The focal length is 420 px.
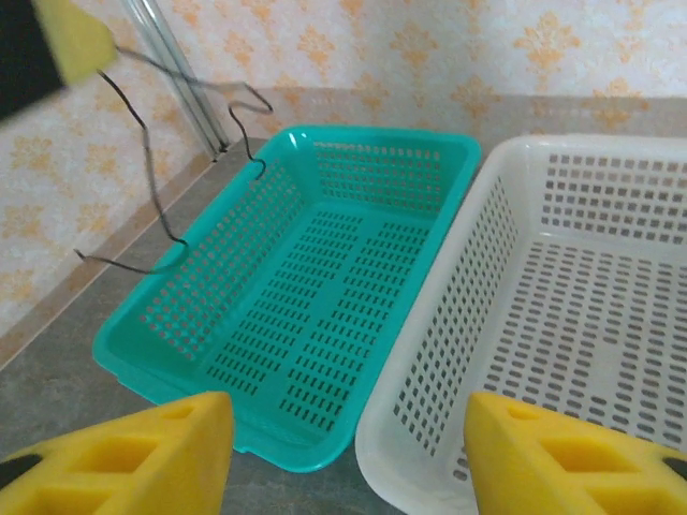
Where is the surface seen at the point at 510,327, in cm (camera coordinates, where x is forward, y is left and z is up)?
(38.6, -15.0, -6.8)

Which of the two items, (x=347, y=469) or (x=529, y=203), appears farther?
(x=529, y=203)

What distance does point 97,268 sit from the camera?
2.140ft

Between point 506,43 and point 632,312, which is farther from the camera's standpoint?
point 506,43

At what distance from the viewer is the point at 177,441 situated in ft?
0.225

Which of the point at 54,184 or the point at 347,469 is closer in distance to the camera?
the point at 347,469

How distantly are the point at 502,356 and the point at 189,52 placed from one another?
0.657 meters

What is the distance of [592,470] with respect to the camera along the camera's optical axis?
71mm

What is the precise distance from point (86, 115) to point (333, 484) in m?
0.612

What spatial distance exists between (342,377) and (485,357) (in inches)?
5.23

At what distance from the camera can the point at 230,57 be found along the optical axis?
643 millimetres

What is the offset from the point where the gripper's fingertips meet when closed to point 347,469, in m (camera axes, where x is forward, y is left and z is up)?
(0.255, 0.001, -0.145)

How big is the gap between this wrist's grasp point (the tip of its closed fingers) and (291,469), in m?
0.194

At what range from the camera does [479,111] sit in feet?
1.636

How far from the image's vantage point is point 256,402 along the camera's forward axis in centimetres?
40.5

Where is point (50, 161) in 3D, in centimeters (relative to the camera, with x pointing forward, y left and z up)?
(59.3, 42.3, 13.2)

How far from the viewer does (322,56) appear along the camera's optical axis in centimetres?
55.6

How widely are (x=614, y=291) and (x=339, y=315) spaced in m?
0.264

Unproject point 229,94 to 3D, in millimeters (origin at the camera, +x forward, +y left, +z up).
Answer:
(711, 202, 271)

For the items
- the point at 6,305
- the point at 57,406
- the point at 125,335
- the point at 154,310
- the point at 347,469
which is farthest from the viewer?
the point at 6,305

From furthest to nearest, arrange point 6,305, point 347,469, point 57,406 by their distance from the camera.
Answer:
point 6,305
point 57,406
point 347,469

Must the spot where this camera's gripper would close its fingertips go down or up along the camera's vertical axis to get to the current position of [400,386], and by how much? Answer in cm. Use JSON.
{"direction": "down", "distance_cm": 5.4}

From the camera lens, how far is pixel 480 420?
83 millimetres

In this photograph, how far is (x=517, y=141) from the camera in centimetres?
40.4

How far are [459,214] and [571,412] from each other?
0.181 metres

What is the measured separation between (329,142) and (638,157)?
319mm

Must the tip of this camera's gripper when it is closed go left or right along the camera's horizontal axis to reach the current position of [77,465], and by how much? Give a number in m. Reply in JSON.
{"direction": "left", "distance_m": 0.042}
